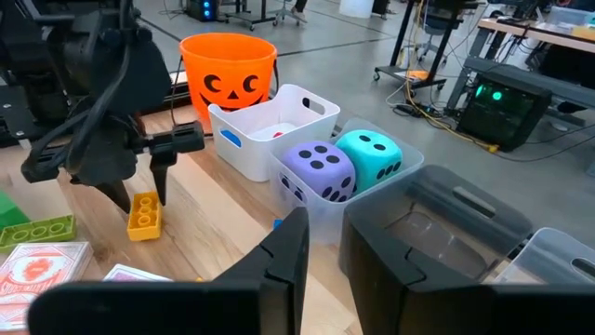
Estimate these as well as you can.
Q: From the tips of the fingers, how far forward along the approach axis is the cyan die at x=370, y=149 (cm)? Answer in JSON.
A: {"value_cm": 30.9}
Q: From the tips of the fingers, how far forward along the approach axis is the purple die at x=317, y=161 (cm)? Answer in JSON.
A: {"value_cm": 26.8}
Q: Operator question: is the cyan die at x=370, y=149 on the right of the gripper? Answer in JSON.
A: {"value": true}
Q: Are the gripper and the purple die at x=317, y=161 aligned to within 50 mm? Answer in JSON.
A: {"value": false}
